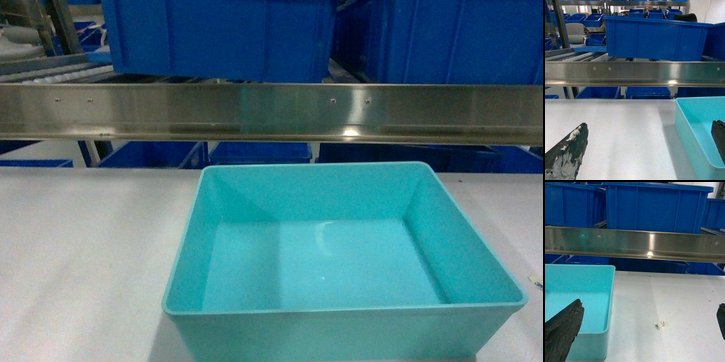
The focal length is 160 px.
To reach the small scrap @ (659, 325), the hand has to go right.
Measured from the camera, the small scrap @ (659, 325) is 42.9 cm away.
